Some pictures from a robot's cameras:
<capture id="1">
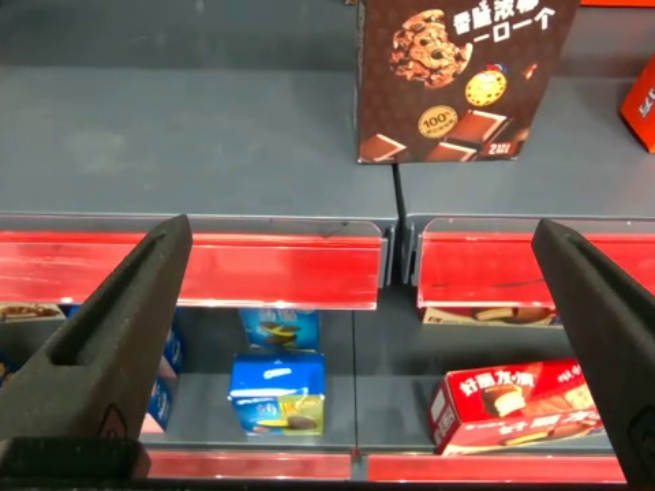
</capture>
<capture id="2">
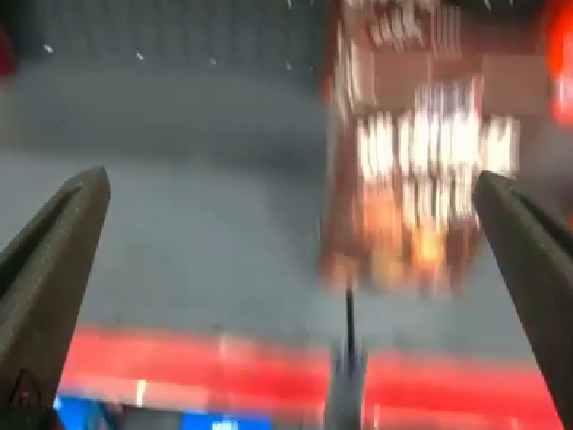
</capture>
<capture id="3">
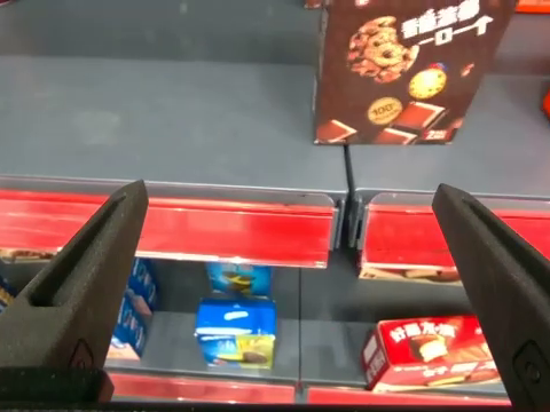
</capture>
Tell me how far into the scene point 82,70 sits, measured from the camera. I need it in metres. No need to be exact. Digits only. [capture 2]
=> 0.46
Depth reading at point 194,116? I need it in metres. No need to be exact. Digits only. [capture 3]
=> 0.26
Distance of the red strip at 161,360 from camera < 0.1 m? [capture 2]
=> no
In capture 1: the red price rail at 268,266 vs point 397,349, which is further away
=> point 397,349
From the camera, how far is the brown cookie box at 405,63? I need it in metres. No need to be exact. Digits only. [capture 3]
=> 0.20
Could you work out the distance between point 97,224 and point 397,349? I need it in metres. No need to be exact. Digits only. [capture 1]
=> 0.48
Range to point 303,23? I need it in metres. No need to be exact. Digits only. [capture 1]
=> 0.35
